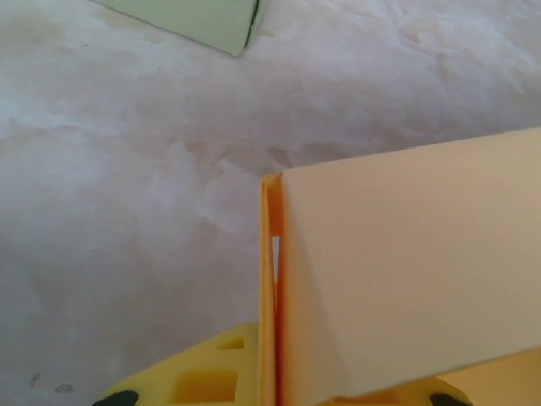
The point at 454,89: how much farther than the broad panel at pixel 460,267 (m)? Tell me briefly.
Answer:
0.158 m.
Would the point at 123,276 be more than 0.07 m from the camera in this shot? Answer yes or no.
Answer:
yes
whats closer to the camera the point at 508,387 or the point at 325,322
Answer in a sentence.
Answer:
The closer one is the point at 325,322.
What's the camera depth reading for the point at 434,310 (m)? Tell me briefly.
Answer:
Around 0.066 m.
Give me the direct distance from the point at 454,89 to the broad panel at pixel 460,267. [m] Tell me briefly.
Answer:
roughly 0.188 m
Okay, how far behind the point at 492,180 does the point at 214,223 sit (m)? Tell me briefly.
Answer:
Approximately 0.086 m.
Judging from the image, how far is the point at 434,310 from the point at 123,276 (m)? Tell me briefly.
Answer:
Best guess: 0.124 m.
